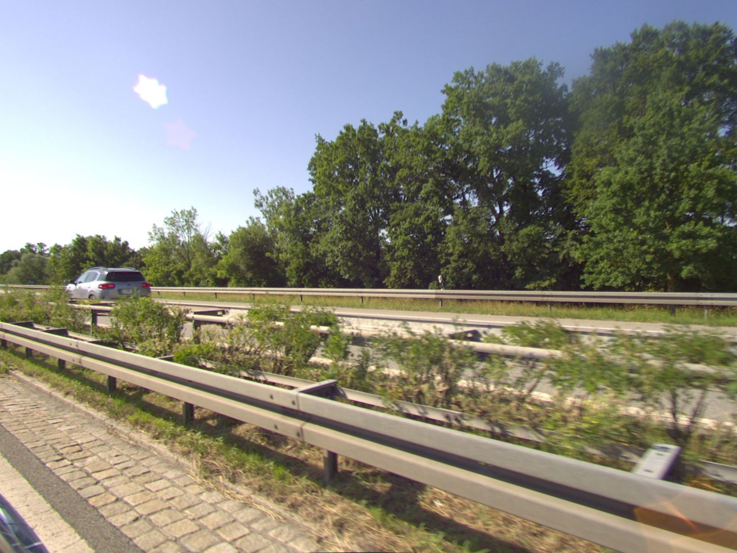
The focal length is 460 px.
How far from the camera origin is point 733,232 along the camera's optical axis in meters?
21.6

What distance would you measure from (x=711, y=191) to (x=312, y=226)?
4209cm

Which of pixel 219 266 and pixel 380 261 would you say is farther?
pixel 219 266

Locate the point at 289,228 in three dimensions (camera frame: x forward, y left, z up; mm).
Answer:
(55165, 9524, 5613)

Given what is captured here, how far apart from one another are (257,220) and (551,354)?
6351 centimetres

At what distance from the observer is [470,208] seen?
124ft

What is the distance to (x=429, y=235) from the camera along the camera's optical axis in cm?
4452

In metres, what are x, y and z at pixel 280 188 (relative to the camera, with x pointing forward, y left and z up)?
(60.09, 11.55, 11.27)

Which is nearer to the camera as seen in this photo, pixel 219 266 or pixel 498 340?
pixel 498 340

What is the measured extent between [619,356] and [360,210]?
122ft

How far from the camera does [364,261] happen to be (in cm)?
4028

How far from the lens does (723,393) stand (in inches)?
89.7

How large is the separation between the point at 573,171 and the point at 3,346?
37102 mm

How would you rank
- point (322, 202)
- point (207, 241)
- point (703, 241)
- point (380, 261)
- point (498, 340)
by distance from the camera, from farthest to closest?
point (207, 241), point (322, 202), point (380, 261), point (703, 241), point (498, 340)

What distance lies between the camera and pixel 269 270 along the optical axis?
59089 mm

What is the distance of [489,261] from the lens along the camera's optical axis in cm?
4343

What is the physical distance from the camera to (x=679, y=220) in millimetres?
24455

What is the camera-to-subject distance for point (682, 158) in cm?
2285

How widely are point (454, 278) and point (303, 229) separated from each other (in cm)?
2248

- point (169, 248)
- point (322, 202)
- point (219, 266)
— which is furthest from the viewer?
point (169, 248)

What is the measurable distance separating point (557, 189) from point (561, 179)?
1558 millimetres

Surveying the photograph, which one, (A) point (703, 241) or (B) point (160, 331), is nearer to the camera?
(B) point (160, 331)

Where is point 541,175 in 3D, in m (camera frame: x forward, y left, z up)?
(39.01, -14.62, 8.24)
